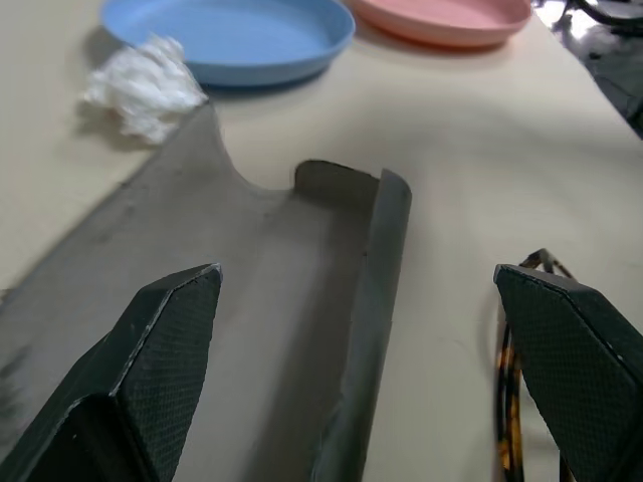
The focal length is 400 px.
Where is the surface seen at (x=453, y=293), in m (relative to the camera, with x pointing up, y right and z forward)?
(-0.022, 0.057, 0.173)

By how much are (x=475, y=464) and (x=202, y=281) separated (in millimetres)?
105

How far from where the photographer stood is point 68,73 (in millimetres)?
271

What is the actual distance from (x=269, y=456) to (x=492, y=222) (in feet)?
0.52

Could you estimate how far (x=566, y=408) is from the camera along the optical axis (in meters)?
0.07

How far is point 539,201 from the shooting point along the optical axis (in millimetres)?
227

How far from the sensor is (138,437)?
0.06 m

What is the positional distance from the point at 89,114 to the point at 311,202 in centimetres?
15.4

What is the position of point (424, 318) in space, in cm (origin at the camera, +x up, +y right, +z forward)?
(-3.1, 4.2, 16.2)

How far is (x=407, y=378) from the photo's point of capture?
0.14 m

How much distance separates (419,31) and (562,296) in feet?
1.13

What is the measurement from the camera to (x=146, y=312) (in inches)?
2.74

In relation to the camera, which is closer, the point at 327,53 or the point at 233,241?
the point at 233,241

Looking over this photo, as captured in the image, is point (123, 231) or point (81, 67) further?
point (81, 67)

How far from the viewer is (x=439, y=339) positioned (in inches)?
6.16

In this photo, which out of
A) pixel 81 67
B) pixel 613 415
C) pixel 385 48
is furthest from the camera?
pixel 385 48

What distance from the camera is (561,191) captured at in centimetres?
23.7

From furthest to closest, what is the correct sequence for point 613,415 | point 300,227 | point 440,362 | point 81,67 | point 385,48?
point 385,48 → point 81,67 → point 300,227 → point 440,362 → point 613,415

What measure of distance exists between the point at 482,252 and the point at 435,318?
5.1 cm

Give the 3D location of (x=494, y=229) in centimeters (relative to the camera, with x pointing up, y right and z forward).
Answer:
(0.7, 9.0, 20.6)

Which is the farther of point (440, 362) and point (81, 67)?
point (81, 67)

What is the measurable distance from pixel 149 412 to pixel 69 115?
0.24 metres

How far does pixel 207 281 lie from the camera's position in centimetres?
9.3
